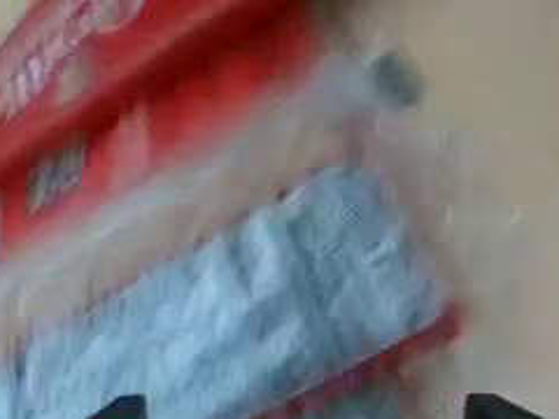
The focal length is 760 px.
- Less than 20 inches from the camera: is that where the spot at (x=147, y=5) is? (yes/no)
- Yes.
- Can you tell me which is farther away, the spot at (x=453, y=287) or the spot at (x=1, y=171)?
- The spot at (x=1, y=171).
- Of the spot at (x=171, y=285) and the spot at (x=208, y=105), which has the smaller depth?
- The spot at (x=171, y=285).
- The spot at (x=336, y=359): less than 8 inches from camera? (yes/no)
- Yes.
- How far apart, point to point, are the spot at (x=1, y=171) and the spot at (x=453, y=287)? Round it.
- 5 inches.
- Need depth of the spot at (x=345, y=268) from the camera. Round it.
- 5 inches.
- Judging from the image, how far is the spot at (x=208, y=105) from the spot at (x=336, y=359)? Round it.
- 3 inches.
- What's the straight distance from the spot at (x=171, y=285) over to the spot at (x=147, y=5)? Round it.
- 3 inches.
